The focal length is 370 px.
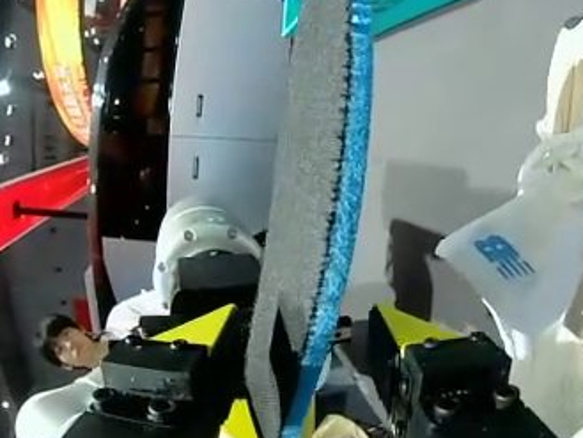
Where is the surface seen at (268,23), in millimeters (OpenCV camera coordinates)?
(-175, -1381, 2421)

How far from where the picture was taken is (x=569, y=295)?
13.0 centimetres

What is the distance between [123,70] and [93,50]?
2910 millimetres

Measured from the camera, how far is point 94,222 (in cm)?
259.2

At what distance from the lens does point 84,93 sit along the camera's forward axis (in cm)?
436.7

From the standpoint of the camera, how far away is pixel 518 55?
0.273m

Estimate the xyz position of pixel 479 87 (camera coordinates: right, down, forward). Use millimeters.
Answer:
(192, -130, 333)

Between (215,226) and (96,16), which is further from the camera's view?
(96,16)

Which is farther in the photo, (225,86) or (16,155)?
(16,155)

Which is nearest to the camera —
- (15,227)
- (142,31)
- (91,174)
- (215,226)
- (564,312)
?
(564,312)

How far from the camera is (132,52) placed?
230.4cm

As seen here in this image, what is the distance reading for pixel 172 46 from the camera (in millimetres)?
2349

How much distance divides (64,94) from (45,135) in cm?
74.5

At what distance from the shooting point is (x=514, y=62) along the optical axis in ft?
0.914

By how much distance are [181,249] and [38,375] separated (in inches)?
268.49

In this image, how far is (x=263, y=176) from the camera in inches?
105.37

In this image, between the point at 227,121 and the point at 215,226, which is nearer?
the point at 215,226

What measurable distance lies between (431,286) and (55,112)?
18.674ft

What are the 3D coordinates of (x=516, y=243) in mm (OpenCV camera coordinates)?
(94, 13, 138)

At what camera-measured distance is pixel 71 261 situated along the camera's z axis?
493.3cm

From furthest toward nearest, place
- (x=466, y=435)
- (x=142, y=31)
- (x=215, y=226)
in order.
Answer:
(x=142, y=31) > (x=215, y=226) > (x=466, y=435)

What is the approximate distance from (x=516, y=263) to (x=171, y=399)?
0.135m

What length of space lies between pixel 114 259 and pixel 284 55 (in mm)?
1980
